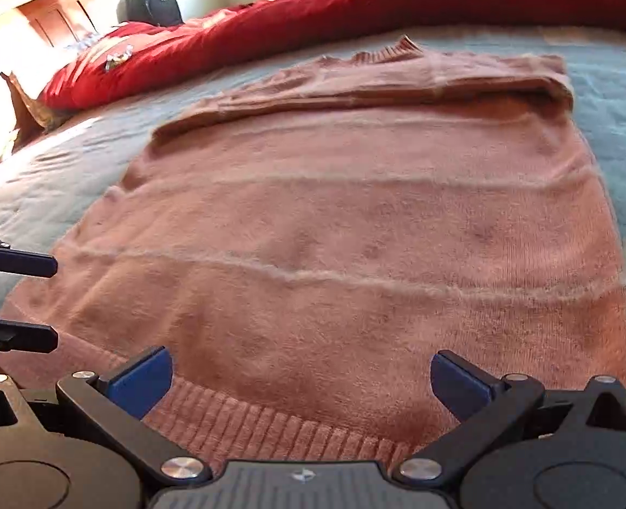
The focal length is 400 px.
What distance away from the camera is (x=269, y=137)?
363 millimetres

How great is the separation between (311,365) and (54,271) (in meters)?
0.24

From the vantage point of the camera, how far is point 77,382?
7.9 centimetres

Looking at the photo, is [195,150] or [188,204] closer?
[188,204]

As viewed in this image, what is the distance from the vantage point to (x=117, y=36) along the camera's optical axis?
3.922ft

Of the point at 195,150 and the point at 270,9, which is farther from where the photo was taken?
the point at 270,9

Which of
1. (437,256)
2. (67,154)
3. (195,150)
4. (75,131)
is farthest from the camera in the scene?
(75,131)

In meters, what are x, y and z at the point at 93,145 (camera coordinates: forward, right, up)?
(0.667, -0.417, 0.210)

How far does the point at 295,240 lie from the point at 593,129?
265mm

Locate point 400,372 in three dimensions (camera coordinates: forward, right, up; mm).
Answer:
(163, 37, -50)

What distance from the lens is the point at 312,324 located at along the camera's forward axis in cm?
19.3

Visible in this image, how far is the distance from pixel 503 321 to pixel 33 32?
6.140 ft

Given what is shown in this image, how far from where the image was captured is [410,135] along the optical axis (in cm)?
30.1

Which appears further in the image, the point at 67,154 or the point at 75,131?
the point at 75,131

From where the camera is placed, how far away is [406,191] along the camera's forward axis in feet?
0.82

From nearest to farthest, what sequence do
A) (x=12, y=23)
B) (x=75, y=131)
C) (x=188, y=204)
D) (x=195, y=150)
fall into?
(x=188, y=204), (x=195, y=150), (x=75, y=131), (x=12, y=23)

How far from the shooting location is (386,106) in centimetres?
35.2

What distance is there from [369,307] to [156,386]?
11.1cm

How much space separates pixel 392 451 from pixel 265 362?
0.07 meters

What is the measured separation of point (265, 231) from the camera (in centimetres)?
25.5

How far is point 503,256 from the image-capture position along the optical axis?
192mm

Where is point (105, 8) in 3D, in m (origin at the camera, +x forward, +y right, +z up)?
(1.501, -0.996, 1.197)

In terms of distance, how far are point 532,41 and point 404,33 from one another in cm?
23.6
